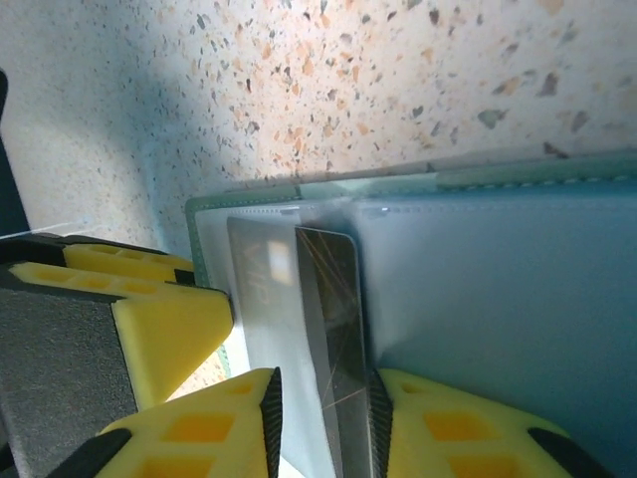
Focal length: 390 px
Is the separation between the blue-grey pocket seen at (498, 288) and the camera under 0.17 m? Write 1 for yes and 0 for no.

1

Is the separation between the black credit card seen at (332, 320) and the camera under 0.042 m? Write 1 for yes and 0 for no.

0

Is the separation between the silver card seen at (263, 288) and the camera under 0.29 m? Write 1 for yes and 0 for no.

1

